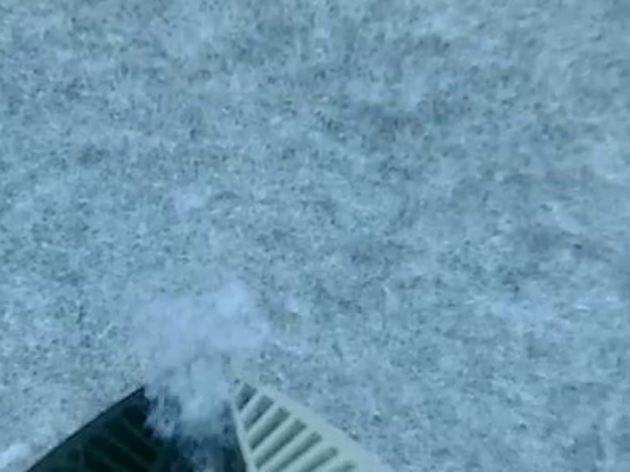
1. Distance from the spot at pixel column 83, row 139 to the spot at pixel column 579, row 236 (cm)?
8.9 cm.
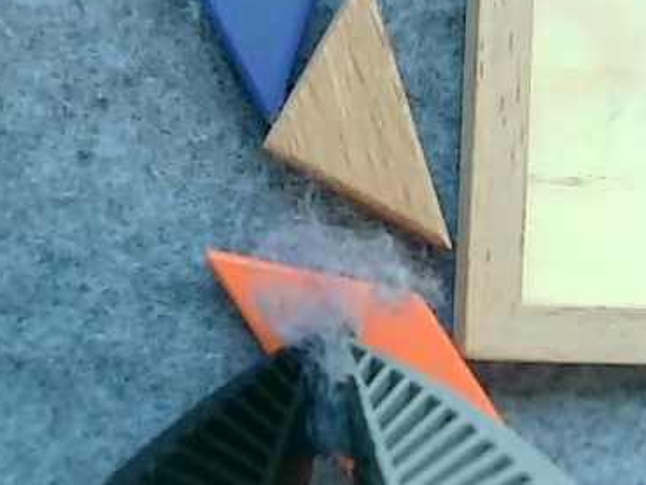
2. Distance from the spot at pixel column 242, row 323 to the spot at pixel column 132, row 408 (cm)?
2.2 cm.
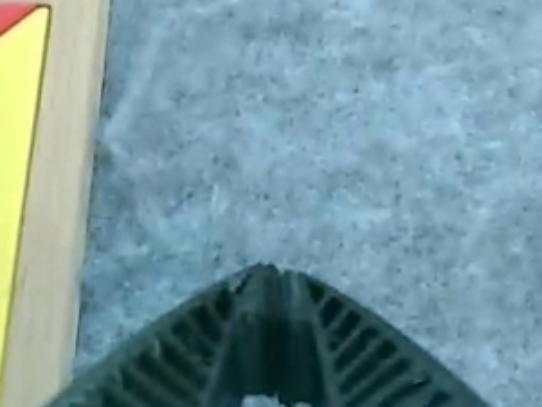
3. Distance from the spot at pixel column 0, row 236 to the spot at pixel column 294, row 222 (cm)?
5.4 cm.
